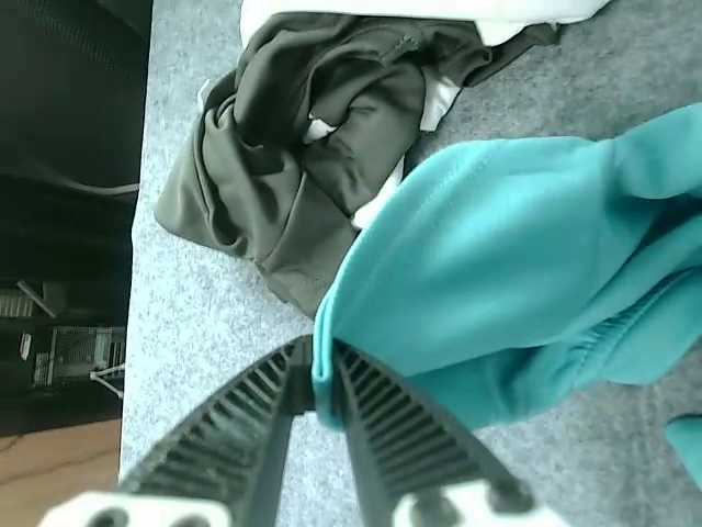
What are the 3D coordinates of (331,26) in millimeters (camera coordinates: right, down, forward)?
(-9, -123, 258)

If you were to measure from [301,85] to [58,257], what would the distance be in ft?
3.386

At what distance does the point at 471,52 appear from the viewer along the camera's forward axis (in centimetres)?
24.9

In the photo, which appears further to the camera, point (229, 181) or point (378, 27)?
point (229, 181)

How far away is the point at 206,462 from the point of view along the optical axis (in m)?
0.087

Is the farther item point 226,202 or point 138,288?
point 138,288

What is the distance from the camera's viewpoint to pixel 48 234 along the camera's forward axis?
3.371 feet

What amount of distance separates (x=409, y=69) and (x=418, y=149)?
46 millimetres

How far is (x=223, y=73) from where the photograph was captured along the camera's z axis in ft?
1.304

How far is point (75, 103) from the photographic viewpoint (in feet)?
2.049

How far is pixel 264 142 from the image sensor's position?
0.292 m

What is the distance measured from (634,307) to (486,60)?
14.2 cm

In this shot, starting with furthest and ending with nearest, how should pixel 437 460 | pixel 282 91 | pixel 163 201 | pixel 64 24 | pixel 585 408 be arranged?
pixel 64 24 → pixel 163 201 → pixel 282 91 → pixel 585 408 → pixel 437 460

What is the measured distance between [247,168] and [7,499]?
1.131 metres

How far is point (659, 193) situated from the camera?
0.168m

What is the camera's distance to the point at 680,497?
0.660 feet

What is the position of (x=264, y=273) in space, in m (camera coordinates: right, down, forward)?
(-0.052, 0.006, 0.308)

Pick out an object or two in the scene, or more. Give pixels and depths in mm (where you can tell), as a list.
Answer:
- teal shirt (516, 275)
- dark shirt (296, 188): 277 mm
